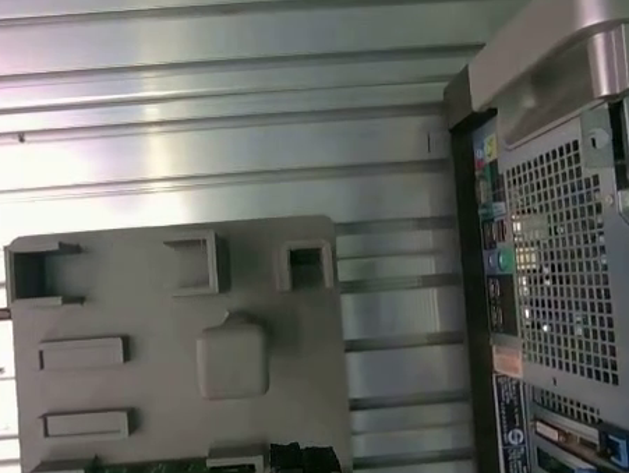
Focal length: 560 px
Q1. Out of the grey fixture seen at column 145, row 295 and point column 235, row 356, which is closer in?
A1. point column 235, row 356

Q2. Out of point column 523, row 66 and point column 518, row 207, which is closer in?
A2. point column 523, row 66

Q3. Guess how far the ram seen at column 168, row 470 is from the lens. (in mm) Just the number.
A3. 338

Q4. How far off is point column 269, row 427 from whoever took this picture, in mm? Just the number.
A4. 359

Q5. Give me the range from the camera to point column 407, row 147. (in mm) Just the number.
A5. 390

